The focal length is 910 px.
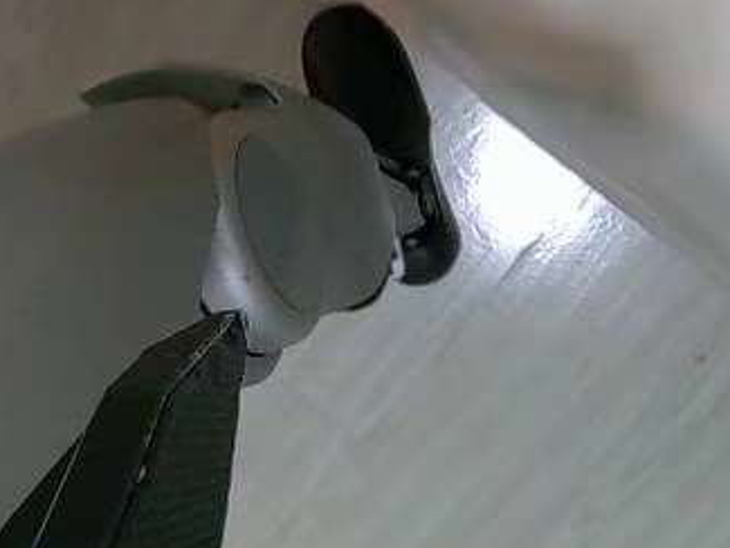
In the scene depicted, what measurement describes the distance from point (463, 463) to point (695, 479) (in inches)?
6.04

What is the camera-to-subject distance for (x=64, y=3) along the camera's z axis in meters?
0.598

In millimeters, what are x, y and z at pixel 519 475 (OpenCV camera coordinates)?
(104, 133, 621)

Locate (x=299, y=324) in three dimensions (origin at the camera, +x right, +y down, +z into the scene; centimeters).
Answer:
(-1.7, 1.3, 24.5)

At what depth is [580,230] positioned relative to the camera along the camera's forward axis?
577mm

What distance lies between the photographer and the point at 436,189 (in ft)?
1.913

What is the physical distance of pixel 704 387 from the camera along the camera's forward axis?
59.2 cm

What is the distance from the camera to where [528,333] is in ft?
1.970

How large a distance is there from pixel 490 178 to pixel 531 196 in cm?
2.8

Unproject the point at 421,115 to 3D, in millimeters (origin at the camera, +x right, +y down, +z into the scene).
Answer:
(36, -102, 585)

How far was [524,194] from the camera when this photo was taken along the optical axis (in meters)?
0.578

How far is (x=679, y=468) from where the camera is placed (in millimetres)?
607

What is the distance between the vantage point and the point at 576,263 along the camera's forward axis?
58.2 centimetres

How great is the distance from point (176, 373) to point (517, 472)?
55.4 centimetres

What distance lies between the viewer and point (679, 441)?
603mm

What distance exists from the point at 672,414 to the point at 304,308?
1.370 feet

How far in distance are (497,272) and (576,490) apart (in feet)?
0.518
